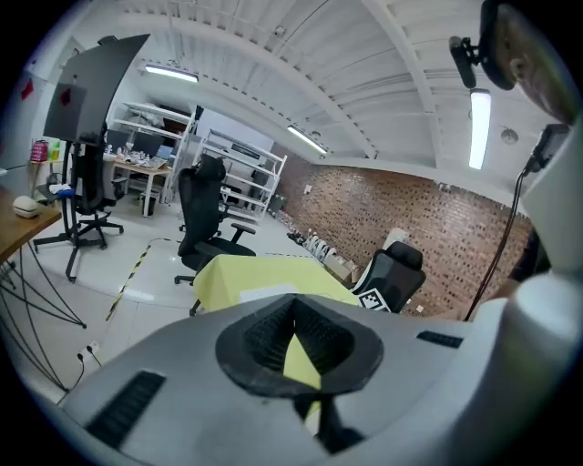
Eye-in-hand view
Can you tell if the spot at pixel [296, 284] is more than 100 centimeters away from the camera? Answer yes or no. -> no
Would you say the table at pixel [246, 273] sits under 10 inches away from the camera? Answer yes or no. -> no
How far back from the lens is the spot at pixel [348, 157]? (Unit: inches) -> about 133.4 inches
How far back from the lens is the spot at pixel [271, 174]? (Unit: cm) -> about 331.5 centimeters
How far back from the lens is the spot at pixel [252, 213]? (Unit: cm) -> about 413.1 centimeters
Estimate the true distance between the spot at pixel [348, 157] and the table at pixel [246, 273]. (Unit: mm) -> about 3949 millimeters
